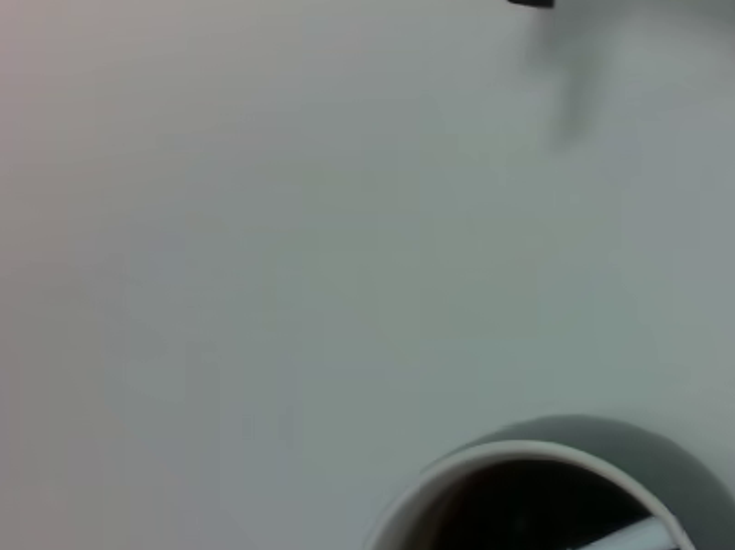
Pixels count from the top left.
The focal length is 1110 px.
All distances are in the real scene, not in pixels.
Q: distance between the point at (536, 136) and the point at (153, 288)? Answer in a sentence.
They're about 13.1 cm apart.
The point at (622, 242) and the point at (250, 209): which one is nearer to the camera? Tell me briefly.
The point at (622, 242).
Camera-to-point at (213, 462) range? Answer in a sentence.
It's about 34.3 cm away.
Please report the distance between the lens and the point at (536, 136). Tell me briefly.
Roughly 31.9 cm from the viewpoint.
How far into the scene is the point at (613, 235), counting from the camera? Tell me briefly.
Around 30.5 cm.
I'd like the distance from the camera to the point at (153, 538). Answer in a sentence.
The point at (153, 538) sits about 34.8 cm away.
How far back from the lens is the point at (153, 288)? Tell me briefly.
Depth: 36.0 cm.
